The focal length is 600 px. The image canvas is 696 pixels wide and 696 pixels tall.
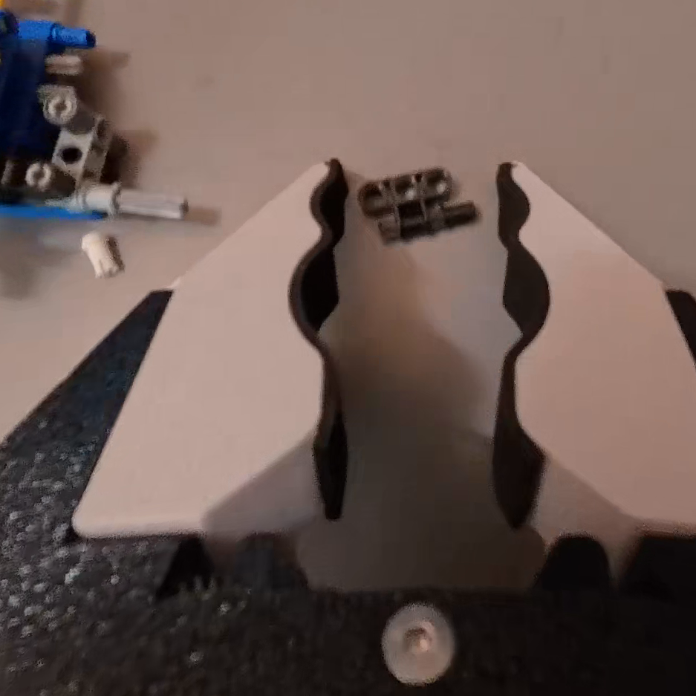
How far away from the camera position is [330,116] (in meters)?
0.151

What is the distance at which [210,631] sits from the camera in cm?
5.8

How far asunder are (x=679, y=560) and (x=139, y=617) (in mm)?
51

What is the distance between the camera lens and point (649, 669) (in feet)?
0.170

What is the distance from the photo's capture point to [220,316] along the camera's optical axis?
93mm

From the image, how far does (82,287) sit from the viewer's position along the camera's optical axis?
0.155 metres

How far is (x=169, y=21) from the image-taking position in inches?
6.18

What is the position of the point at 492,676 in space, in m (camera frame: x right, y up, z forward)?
(0.012, -0.025, 0.053)

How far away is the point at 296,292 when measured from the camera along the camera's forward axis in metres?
0.096

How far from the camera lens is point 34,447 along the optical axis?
0.260ft

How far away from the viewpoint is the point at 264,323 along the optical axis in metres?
0.091

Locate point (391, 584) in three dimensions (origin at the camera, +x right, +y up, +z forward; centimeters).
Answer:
(1.1, -4.9, 14.4)

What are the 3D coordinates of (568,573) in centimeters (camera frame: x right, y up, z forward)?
(2.2, -2.1, 6.1)
